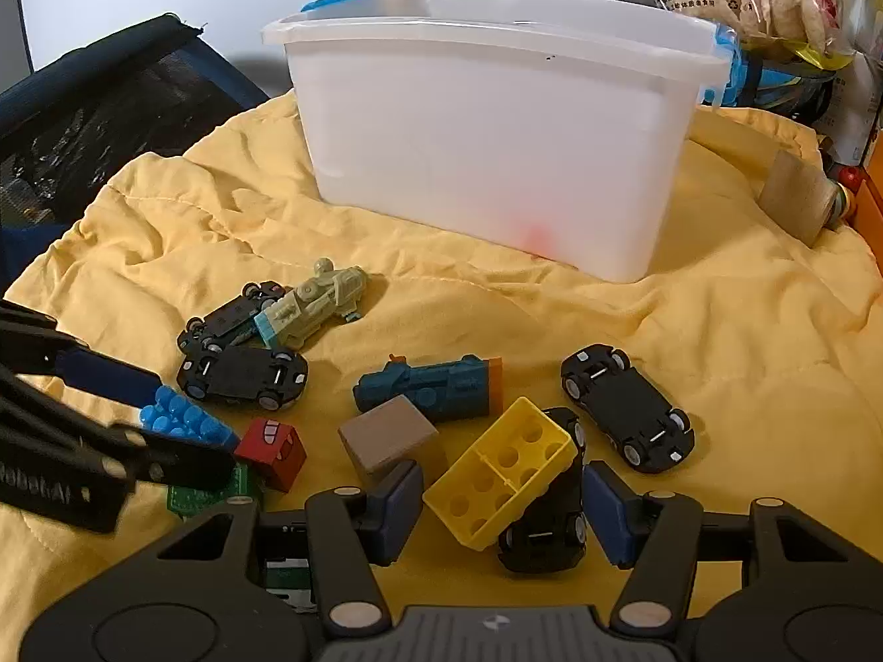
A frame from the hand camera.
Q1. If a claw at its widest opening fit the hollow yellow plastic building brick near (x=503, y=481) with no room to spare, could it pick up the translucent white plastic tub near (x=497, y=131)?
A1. No.

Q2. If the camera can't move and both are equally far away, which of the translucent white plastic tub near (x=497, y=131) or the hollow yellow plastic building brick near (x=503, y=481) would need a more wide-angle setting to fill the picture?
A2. The translucent white plastic tub.

